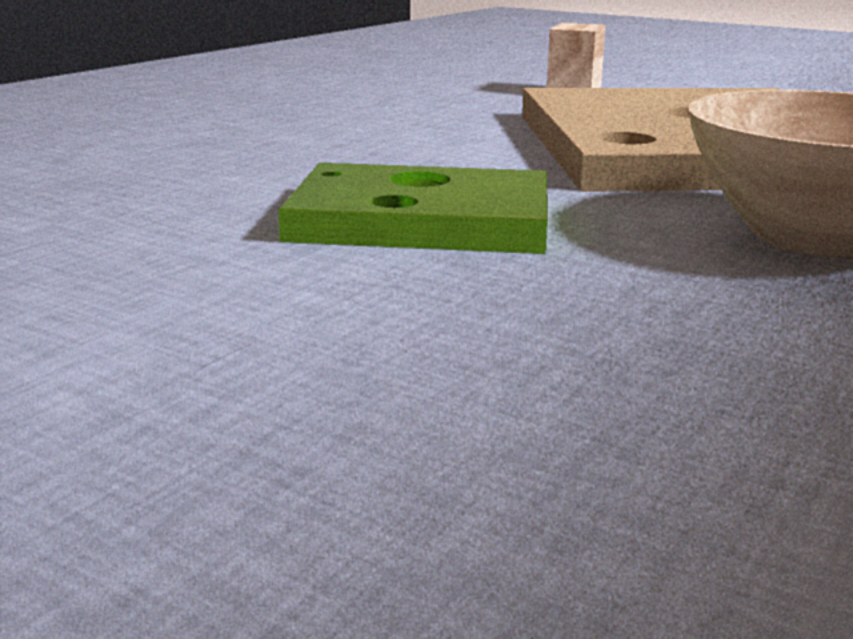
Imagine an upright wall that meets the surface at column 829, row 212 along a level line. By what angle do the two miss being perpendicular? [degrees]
55

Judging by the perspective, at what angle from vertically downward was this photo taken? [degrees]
67

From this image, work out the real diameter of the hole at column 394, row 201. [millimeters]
17

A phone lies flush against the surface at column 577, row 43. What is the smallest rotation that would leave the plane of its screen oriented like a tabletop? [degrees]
90

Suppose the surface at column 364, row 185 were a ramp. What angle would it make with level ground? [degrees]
0

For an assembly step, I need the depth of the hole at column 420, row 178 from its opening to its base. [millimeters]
3

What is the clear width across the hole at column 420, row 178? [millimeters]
24

